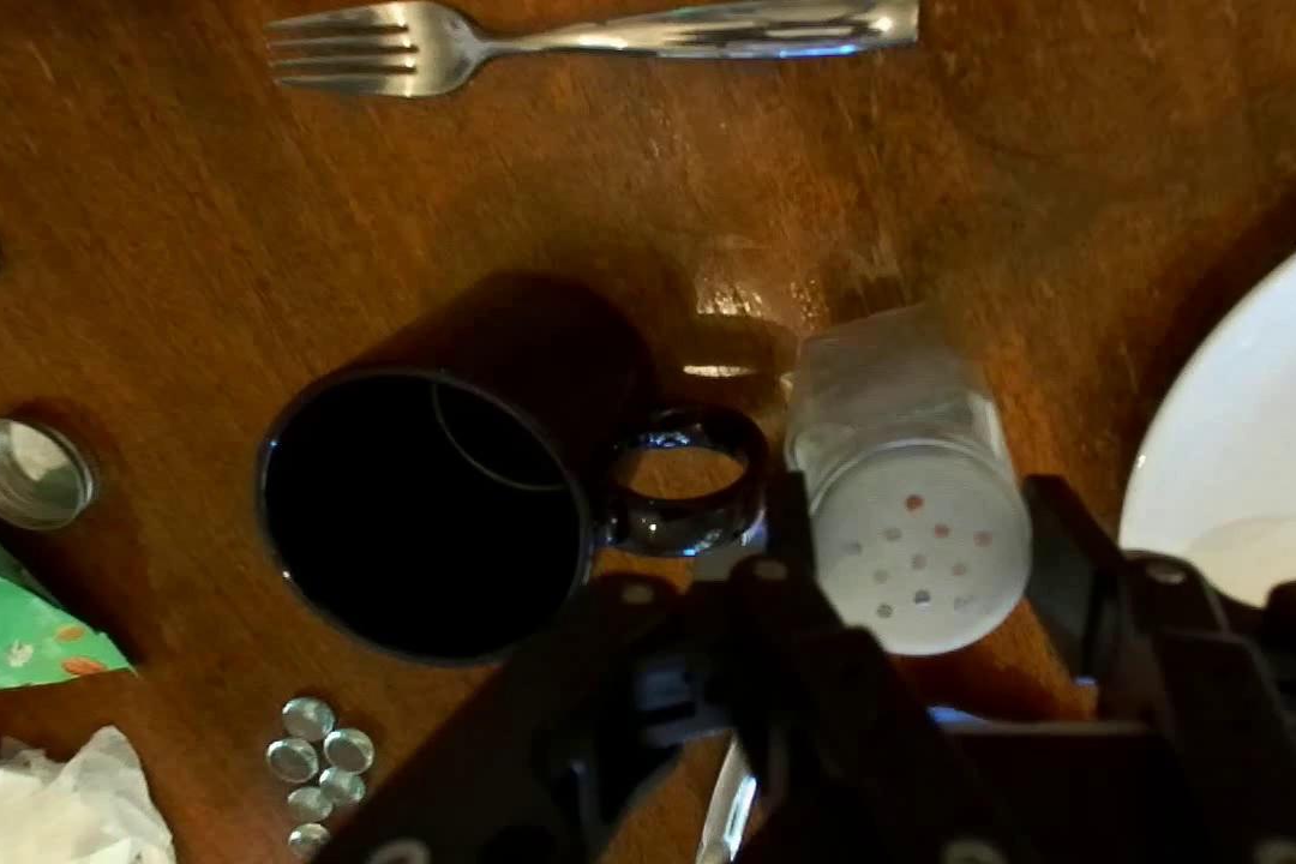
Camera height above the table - 273 mm
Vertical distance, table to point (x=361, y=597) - 84 mm
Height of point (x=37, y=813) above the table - 17 mm
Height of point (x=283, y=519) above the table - 91 mm
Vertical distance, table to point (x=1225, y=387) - 23 mm
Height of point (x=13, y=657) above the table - 22 mm
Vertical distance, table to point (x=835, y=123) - 0 mm
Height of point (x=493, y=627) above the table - 85 mm
